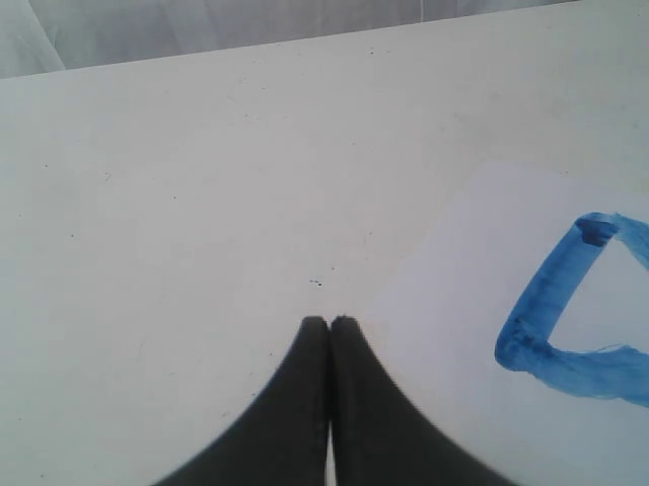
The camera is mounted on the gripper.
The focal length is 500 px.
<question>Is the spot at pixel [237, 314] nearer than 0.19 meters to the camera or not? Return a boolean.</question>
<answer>False</answer>
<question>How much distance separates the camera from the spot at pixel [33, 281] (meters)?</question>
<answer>That's 0.368 meters.</answer>
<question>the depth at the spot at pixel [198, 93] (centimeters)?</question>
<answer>It's about 60.6 centimeters away.</answer>
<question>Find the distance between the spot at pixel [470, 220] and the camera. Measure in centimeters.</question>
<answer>It's roughly 35.9 centimeters from the lens.</answer>
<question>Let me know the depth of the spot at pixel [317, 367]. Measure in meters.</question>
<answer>It's 0.091 meters away.</answer>
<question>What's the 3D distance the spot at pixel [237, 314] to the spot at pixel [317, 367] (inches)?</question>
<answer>Approximately 9.2 inches.</answer>
